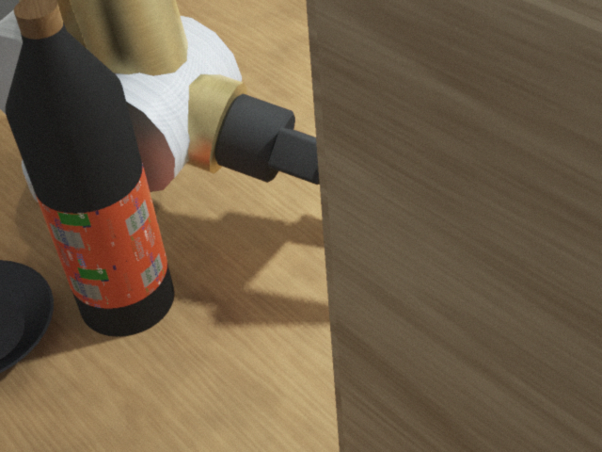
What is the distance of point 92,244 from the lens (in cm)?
73.7

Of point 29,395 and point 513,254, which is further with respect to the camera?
point 29,395

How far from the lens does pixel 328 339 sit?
80.5 cm

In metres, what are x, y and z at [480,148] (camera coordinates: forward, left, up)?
(0.297, -0.058, 0.025)

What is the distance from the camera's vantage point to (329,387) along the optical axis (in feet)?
2.525

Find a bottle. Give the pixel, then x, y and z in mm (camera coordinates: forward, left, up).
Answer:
(87, 175), at (688, 159, 38)

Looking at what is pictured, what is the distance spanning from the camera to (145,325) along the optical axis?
0.821 metres

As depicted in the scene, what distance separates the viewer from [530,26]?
254 mm

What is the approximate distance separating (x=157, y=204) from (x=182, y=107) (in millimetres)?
192

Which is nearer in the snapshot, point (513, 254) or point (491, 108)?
point (491, 108)

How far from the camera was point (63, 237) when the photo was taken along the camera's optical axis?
2.428ft

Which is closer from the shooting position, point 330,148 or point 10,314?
point 330,148

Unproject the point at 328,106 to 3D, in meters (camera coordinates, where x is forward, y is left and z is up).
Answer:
(0.347, -0.010, 0.045)

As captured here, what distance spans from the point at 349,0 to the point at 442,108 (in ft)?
0.155

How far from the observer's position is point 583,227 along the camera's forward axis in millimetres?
283

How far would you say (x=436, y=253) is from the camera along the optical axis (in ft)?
1.144

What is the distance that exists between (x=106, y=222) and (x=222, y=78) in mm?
168

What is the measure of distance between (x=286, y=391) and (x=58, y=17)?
34.9 cm
